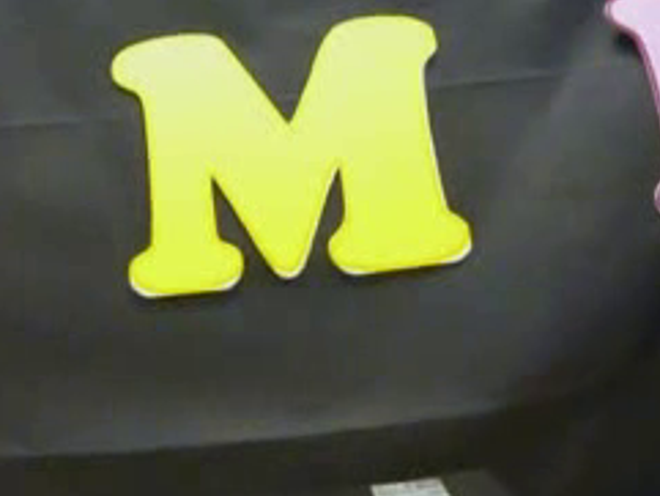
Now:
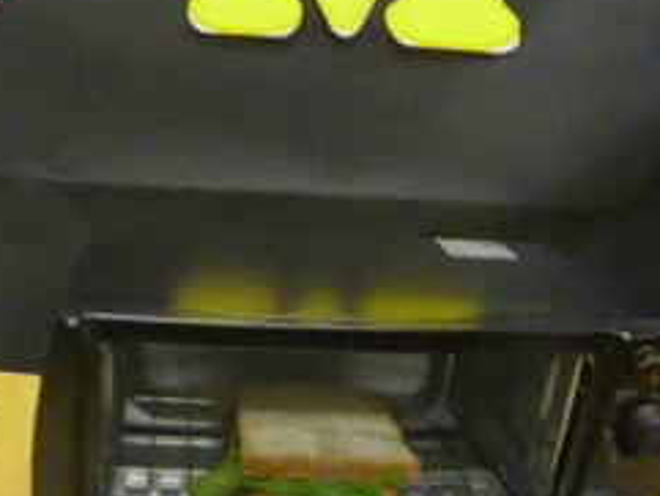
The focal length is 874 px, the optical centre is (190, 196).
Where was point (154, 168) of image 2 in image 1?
[125, 428]
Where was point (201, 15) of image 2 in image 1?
[144, 280]
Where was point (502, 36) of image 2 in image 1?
[453, 245]
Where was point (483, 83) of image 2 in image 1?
[441, 294]
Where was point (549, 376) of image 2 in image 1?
out of view
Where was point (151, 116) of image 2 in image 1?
[113, 383]
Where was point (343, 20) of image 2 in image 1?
[286, 261]
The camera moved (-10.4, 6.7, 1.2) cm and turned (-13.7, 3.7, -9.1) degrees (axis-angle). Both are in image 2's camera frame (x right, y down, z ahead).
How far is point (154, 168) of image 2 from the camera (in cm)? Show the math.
Match in image 1: (125, 428)
Lens distortion: too large to triangulate
Estimated depth ≈ 81.9 cm
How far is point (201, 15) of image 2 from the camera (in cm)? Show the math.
Match in image 1: (144, 280)
Lens distortion: too large to triangulate
Estimated depth ≈ 81.7 cm
